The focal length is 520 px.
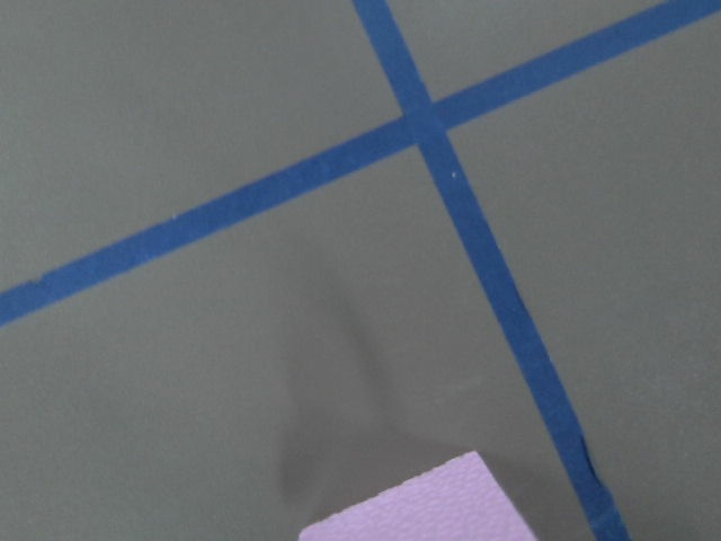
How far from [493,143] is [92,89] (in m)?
0.14

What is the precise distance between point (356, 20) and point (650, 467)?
0.579ft

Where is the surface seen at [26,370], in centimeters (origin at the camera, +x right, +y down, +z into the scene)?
(-11.2, 3.3, 17.5)

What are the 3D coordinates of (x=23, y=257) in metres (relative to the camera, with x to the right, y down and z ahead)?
(-0.114, -0.005, 0.176)

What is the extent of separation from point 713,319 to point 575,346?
4.6 centimetres

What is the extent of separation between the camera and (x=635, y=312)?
0.17 meters

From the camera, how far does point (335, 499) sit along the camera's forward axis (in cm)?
17.3

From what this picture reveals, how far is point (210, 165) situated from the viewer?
0.577ft

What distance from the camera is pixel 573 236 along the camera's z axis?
171 millimetres

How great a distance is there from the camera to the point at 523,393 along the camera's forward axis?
17.2 cm

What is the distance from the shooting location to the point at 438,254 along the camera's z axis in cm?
17.1

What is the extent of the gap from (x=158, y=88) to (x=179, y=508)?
5.56 inches

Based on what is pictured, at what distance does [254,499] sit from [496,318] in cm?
10.0

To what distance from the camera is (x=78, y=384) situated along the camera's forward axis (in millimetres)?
176

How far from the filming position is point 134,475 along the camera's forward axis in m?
0.17

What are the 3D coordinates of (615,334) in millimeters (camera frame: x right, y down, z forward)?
(84, 20, 172)

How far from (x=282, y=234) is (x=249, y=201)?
0.02m

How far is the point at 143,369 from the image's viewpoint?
0.18 meters
